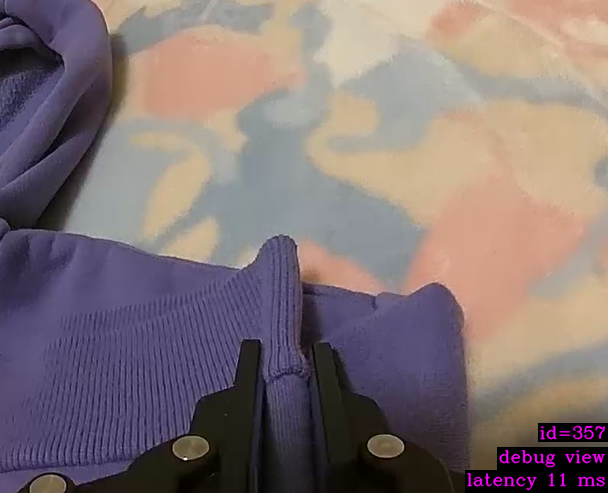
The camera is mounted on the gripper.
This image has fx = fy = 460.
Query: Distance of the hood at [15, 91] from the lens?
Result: roughly 26.5 cm
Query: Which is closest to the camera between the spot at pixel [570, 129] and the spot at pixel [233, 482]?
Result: the spot at pixel [233, 482]
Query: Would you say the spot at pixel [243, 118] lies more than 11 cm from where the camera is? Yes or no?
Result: yes
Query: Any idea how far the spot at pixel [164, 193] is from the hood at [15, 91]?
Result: roughly 17.0 cm
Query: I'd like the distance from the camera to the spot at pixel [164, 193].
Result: roughly 20.6 cm
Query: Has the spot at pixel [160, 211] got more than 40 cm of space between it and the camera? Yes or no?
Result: no
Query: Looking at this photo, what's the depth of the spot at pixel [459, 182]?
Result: roughly 17.6 cm
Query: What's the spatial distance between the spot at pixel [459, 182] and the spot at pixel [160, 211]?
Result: roughly 12.7 cm
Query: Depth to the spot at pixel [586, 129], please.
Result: roughly 17.5 cm
